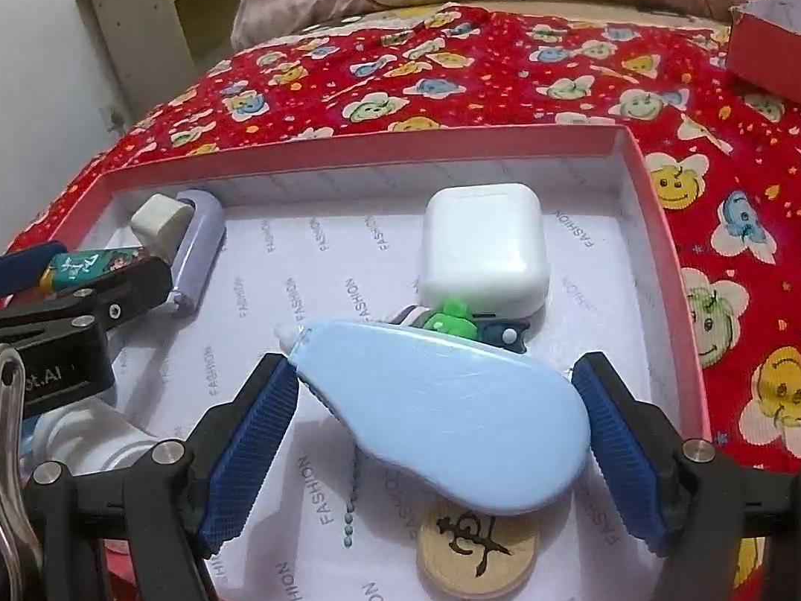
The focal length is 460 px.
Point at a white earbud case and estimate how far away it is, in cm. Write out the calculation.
Position in the image: (484, 249)
Opposite edges: (421, 244), (546, 254)
Apparent size = √((546 − 421)² + (254 − 244)²) = 125 px
True size ≈ 4.1 cm
Depth = focal length × true size / apparent size = 460 × 4.1 / 125 = 15.1 cm
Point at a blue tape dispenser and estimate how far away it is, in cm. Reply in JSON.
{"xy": [458, 409], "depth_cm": 10.0}
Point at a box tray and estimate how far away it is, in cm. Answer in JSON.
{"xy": [668, 252], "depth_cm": 12.4}
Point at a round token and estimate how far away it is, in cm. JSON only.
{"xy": [480, 546], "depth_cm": 9.3}
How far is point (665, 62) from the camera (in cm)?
31.4
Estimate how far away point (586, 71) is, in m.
0.293
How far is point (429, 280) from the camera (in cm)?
14.2
